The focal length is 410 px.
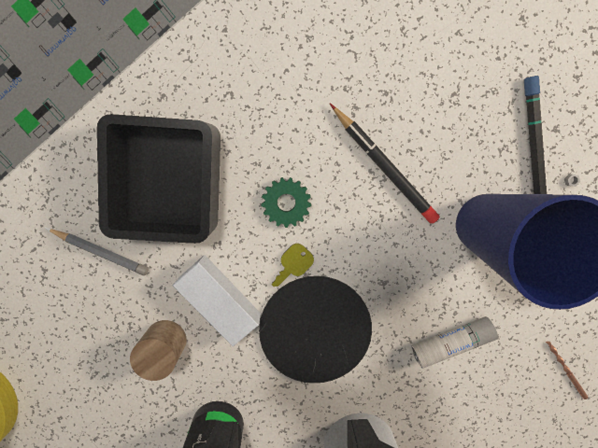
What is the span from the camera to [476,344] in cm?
34.8

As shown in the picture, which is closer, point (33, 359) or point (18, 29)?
point (33, 359)

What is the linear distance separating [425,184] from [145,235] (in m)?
0.228

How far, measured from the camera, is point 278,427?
379 millimetres

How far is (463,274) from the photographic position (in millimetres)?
358

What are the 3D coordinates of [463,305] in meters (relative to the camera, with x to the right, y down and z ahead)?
(0.146, 0.073, 0.363)

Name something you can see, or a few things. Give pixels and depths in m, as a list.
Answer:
- gear (282,214): 0.336 m
- cylinder (158,350): 0.323 m
- tray (157,178): 0.332 m
- key (294,262): 0.347 m
- block (218,301): 0.328 m
- pen (387,166): 0.329 m

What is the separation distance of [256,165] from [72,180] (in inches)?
5.92

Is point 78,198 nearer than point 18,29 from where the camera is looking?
Yes

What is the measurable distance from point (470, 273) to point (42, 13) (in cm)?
111.7

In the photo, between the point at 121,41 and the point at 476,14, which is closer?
the point at 476,14

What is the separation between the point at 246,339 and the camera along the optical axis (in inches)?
14.27

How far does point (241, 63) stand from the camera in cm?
32.1

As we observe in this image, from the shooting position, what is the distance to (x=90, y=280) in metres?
0.349

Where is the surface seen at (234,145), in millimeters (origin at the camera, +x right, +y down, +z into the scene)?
(-53, -64, 332)

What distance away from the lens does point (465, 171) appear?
13.44 inches

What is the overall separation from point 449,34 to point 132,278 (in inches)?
12.91

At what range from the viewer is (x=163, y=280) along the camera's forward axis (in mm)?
351
